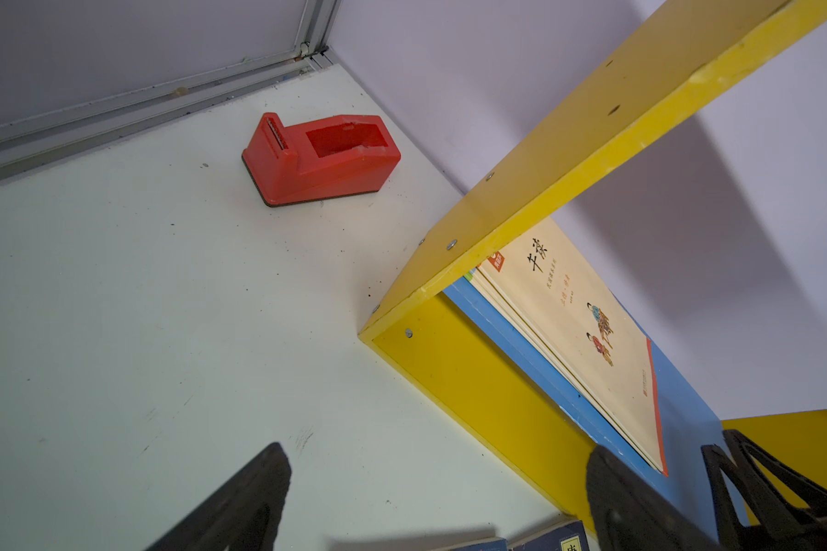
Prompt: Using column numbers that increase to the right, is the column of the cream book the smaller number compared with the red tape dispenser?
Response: No.

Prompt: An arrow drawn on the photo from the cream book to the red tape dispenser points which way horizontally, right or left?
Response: Left.

